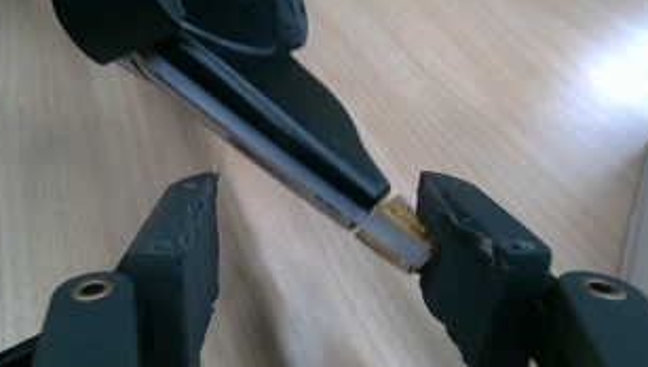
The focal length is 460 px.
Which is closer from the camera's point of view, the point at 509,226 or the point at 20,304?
the point at 509,226

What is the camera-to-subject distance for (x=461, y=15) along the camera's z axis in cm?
29.5

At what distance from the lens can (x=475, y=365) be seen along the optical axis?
7.8cm

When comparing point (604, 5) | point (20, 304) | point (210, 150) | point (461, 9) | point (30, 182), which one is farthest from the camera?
point (604, 5)

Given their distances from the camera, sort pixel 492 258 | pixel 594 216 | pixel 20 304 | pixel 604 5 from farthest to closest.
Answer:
1. pixel 604 5
2. pixel 594 216
3. pixel 20 304
4. pixel 492 258

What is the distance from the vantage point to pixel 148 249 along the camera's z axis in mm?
66

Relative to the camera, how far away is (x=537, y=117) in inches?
9.14

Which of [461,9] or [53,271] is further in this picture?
[461,9]

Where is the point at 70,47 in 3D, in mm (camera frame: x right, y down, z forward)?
(-106, -57, 182)

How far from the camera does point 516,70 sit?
26.1 cm

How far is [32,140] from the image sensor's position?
0.144 metres

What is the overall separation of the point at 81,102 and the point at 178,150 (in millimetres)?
43

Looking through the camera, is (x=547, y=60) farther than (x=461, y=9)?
No

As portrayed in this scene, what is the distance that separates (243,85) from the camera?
0.085 m

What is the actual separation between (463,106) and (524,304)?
0.531 feet

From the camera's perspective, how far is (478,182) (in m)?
0.187

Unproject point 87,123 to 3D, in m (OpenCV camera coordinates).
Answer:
(-0.084, -0.021, 0.156)

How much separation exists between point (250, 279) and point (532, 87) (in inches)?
7.63

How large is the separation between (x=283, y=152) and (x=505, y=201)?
0.404ft

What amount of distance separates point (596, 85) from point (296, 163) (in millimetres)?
247

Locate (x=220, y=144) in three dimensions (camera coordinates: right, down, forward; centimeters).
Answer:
(-3.8, -1.4, 16.5)

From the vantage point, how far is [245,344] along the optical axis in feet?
0.386

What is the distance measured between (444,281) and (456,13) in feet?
0.821
